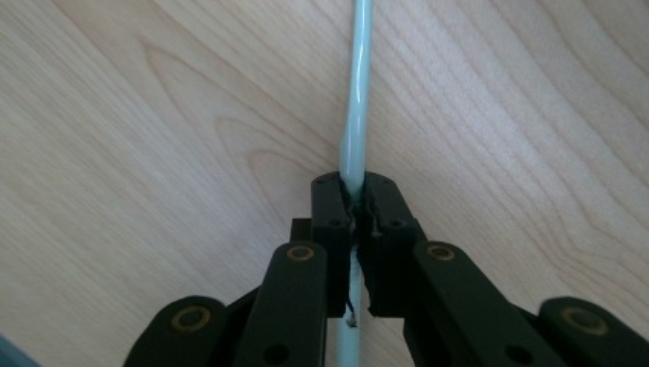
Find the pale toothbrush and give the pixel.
(358, 92)

